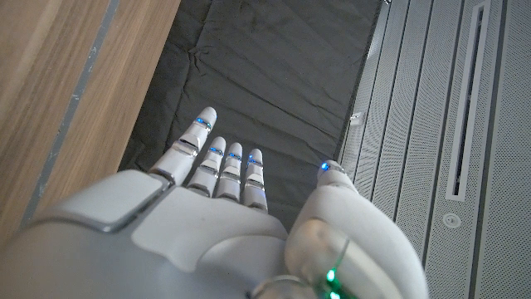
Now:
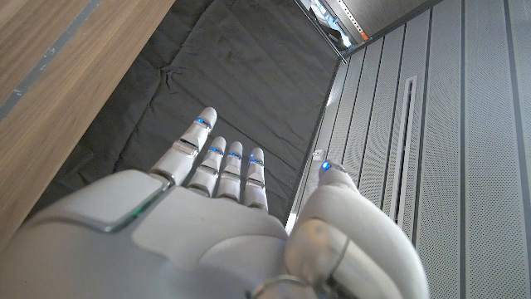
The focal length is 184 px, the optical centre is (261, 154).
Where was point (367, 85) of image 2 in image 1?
[416, 25]
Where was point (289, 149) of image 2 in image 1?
[326, 116]
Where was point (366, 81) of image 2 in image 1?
[415, 21]
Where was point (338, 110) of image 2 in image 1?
[379, 64]
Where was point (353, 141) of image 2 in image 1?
[399, 97]
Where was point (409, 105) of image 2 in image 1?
[478, 38]
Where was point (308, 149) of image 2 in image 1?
[347, 113]
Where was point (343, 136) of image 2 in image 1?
[386, 94]
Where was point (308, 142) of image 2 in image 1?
[346, 106]
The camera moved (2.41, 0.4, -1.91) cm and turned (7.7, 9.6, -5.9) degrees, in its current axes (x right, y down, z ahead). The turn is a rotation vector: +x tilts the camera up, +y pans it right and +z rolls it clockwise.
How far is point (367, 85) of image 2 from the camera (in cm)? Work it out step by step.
In image 1: (416, 25)
Lens distortion: small, but non-square pixels can throw off triangulation
Depth ≈ 201.3 cm
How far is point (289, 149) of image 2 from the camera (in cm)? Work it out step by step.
In image 1: (326, 116)
Lens distortion: small
Without the rotation = (326, 116) rotated by (-7.7, -9.6, 5.9) degrees = (294, 147)
Shift in x = 294 - 289 = 5 px, too small to triangulate
Depth ≈ 99.5 cm
